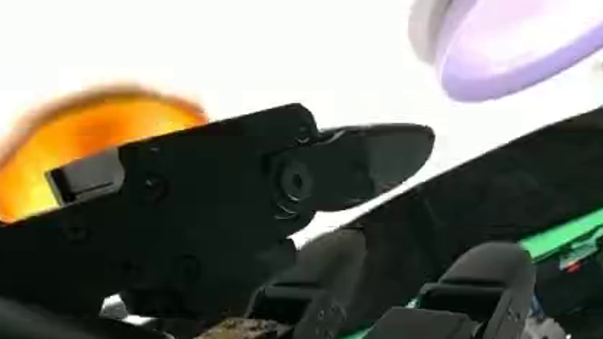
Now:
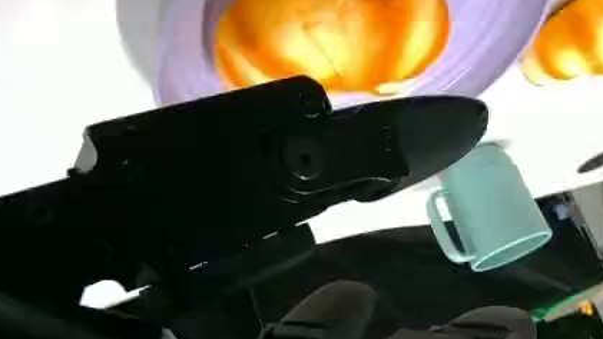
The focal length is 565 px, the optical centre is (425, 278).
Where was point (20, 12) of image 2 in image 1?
[352, 32]
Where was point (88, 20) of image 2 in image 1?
[389, 24]
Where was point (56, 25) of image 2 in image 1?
[369, 33]
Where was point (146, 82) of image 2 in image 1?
[412, 55]
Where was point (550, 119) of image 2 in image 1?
out of view
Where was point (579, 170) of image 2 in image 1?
out of view
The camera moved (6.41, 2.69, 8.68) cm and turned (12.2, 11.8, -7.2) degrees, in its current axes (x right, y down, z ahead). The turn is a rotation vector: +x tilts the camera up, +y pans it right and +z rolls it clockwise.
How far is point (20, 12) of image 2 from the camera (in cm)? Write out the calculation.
In image 1: (352, 32)
Lens distortion: too large to triangulate
Estimated depth ≈ 20.3 cm
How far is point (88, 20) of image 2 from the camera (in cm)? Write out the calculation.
In image 1: (389, 24)
Lens distortion: too large to triangulate
Estimated depth ≈ 21.7 cm
